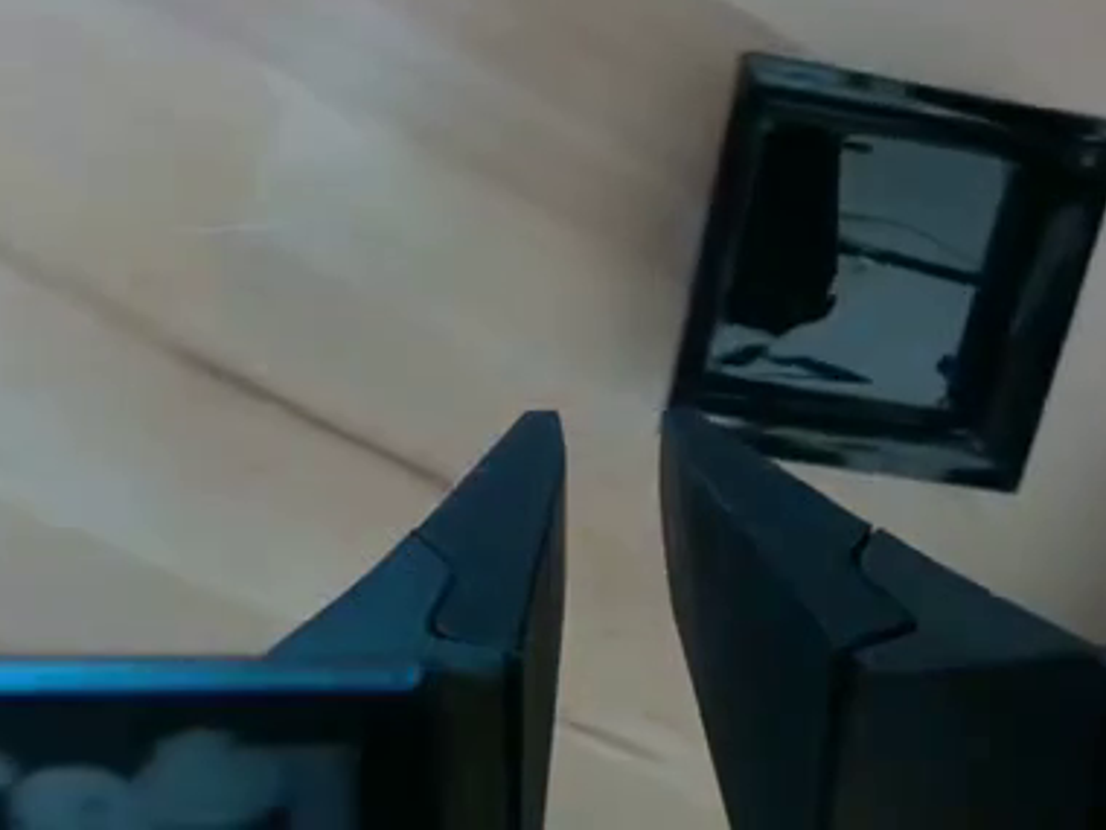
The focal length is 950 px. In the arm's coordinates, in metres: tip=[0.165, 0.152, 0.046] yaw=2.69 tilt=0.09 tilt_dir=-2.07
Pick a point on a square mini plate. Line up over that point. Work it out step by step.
Square mini plate: pixel (903, 269)
Going straight down, the gripper lands at: (601, 324)
Offset right in the picture ≈ 0.046 m
Offset up in the picture ≈ 0.012 m
Picture right, in the arm's axes = (cos(yaw), sin(yaw)) = (cos(2.69), sin(2.69)) = (-0.900, 0.436)
Picture up, in the arm's axes = (-sin(yaw), cos(yaw)) = (-0.436, -0.900)
Move = offset right × picture right + offset up × picture up = 0.046 × (-0.900, 0.436) + 0.012 × (-0.436, -0.900) = (-0.047, 0.009) m
Goal = tip + move = (0.165, 0.152) + (-0.047, 0.009) = (0.118, 0.161) m
Length of the move = √((-0.047)² + 0.009²) = 0.048 m
Lined up to begin with (within 0.02 m)? 0.048 ≥ 0.02, so no
